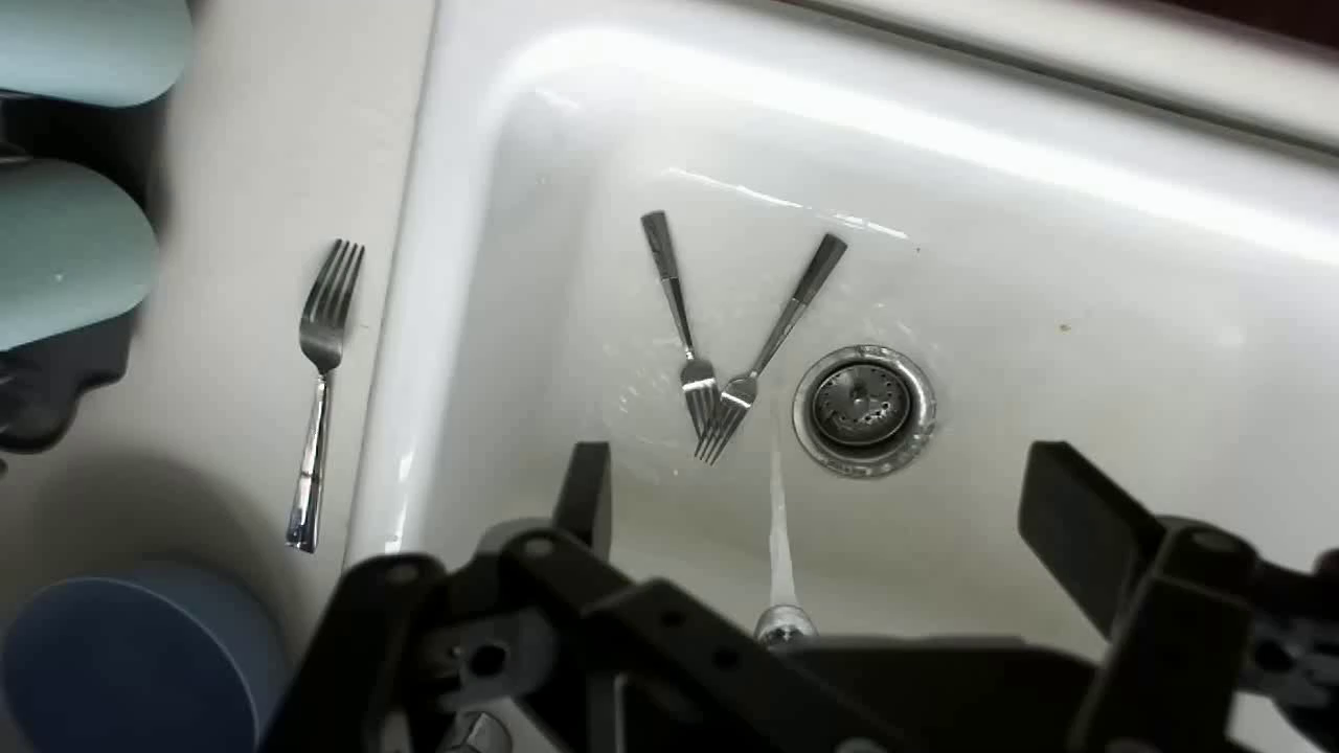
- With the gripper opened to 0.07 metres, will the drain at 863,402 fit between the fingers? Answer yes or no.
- no
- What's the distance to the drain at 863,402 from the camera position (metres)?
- Somewhere near 0.599 metres.
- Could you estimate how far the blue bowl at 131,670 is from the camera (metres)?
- I'd estimate 0.532 metres.
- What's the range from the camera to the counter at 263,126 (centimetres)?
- About 42.5 centimetres.
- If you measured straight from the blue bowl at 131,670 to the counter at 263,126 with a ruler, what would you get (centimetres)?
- That's roughly 38.8 centimetres.
